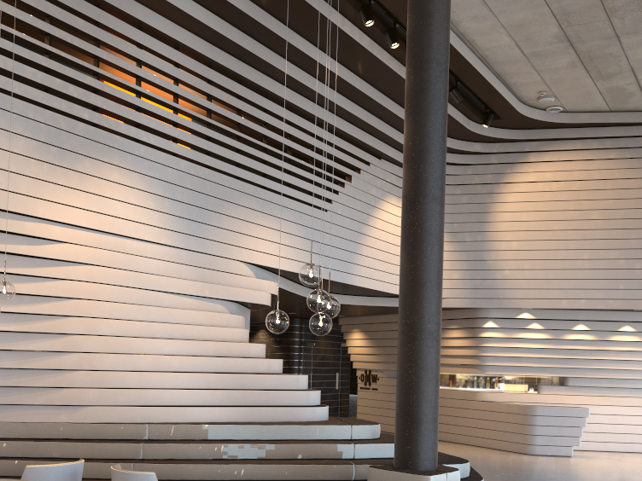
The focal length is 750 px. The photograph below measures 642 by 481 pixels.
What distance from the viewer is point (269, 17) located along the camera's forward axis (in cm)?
954

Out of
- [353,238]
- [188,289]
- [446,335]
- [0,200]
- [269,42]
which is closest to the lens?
[0,200]

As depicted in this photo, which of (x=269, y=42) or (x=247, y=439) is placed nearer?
(x=247, y=439)

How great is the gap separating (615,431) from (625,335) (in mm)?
1948

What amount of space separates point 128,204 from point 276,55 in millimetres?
3139

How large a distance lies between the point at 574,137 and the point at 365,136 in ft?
13.0

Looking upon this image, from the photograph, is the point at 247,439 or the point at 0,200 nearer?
the point at 0,200

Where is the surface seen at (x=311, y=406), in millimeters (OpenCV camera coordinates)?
(-119, 1948, 8706)

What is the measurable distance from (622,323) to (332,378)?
756 centimetres

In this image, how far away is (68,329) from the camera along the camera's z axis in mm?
7571

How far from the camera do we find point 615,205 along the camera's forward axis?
44.5 feet

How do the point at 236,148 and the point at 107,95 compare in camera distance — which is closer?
the point at 107,95

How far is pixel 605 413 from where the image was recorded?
14285mm

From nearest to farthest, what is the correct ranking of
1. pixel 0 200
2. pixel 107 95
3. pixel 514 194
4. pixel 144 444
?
pixel 0 200
pixel 144 444
pixel 107 95
pixel 514 194

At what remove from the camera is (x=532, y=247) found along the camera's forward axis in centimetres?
1390

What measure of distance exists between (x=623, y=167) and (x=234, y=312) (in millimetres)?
7896

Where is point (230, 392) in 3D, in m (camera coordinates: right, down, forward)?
(-1.00, 1.68, 8.22)

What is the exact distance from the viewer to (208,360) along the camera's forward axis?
8348 mm

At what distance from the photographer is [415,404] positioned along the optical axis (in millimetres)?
6198

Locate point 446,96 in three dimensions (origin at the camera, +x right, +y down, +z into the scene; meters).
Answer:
(1.08, -1.22, 6.70)

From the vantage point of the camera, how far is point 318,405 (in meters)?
8.91

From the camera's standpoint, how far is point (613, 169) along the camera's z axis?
13711 millimetres

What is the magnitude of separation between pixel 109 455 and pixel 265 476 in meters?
1.57
